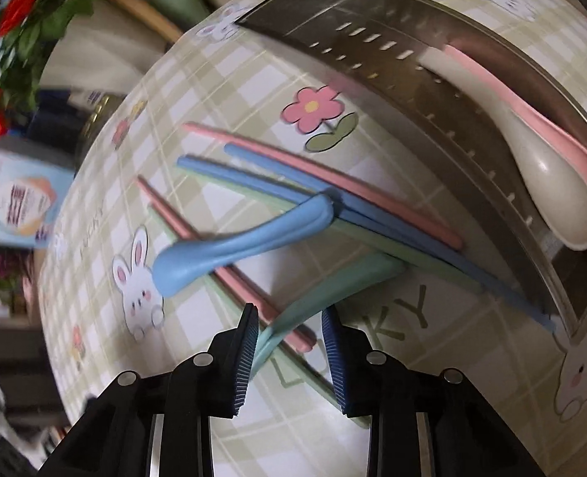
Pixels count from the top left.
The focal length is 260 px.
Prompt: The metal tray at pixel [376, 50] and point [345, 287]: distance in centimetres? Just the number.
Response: 16.5

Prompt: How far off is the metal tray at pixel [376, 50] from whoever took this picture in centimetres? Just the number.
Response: 14.2

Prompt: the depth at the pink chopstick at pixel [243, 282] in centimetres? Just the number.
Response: 15.0

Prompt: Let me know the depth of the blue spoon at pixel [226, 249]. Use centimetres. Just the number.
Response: 15.1

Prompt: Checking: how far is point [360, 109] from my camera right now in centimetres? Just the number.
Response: 14.0

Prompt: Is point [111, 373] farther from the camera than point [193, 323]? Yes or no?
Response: yes

